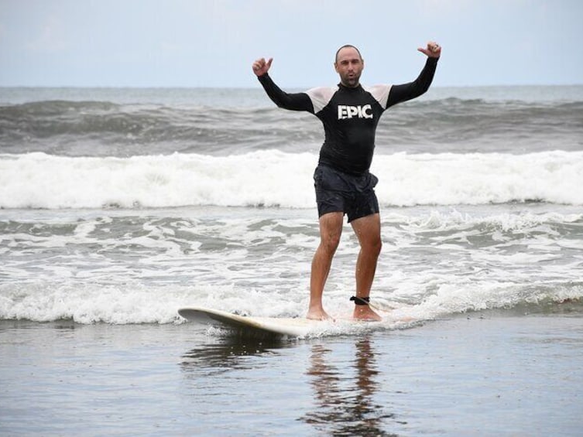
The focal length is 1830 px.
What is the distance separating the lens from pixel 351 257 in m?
21.1

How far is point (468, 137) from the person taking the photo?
162ft

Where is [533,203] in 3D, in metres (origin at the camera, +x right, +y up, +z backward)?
(4.39, 0.28, -33.15)

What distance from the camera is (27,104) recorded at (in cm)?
5757

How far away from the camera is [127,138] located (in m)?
49.3

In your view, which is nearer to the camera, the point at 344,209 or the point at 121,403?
the point at 121,403

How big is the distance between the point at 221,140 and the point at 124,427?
39087mm

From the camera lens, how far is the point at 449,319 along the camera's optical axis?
14975 mm

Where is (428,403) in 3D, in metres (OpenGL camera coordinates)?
(0.71, -0.96, -9.47)

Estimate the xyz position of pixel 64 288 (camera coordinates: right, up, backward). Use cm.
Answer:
(-203, -63, -1639)

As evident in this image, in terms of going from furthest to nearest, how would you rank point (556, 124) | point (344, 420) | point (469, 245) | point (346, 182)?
point (556, 124) → point (469, 245) → point (346, 182) → point (344, 420)

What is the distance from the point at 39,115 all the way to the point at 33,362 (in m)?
43.0

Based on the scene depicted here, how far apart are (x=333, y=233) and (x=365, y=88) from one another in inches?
48.4

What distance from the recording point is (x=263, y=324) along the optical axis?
1325 cm

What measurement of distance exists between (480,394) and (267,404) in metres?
1.17

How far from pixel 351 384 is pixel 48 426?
2171mm

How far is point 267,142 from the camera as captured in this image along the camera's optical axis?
46.4m

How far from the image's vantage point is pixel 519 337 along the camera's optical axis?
13167 millimetres

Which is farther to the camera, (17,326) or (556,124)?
(556,124)

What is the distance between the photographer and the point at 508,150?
1764 inches

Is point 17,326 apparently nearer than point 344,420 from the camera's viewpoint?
No

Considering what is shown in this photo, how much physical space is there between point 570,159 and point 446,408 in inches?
1167

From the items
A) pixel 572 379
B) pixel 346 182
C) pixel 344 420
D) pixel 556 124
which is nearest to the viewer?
pixel 344 420
